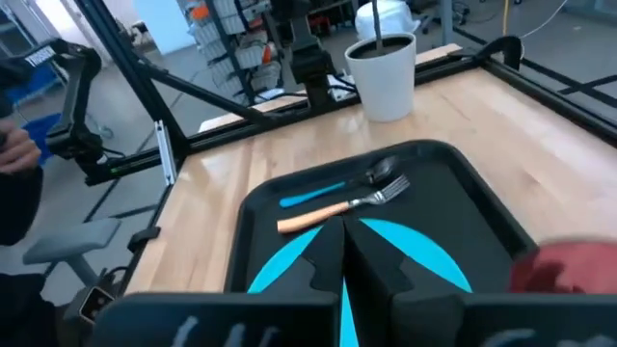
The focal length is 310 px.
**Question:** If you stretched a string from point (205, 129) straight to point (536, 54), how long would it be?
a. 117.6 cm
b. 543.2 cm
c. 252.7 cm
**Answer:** c

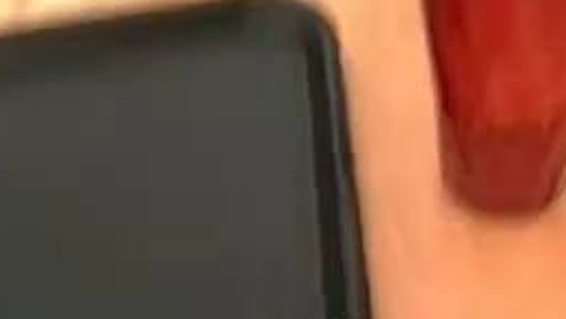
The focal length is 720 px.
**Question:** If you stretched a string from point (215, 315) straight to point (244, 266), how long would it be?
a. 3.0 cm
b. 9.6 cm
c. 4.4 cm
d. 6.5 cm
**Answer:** a

